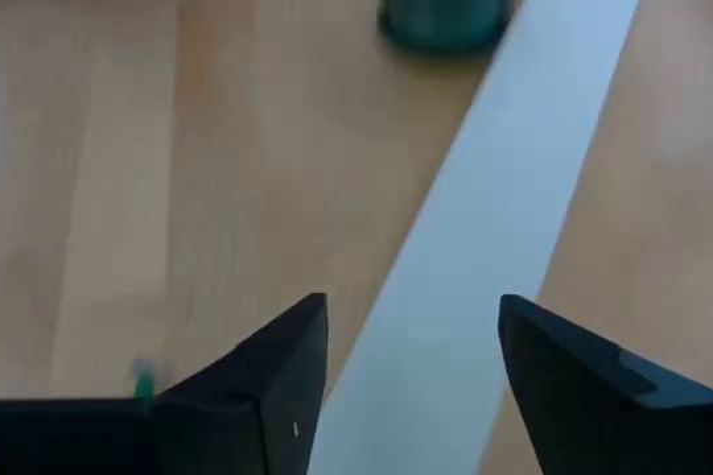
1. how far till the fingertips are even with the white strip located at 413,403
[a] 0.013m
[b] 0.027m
b
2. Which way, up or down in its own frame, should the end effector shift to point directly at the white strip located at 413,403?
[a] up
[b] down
b
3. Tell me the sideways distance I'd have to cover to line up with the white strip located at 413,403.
0.005m right.
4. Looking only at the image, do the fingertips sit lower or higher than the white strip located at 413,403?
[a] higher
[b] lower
a
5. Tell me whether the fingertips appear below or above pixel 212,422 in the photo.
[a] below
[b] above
b
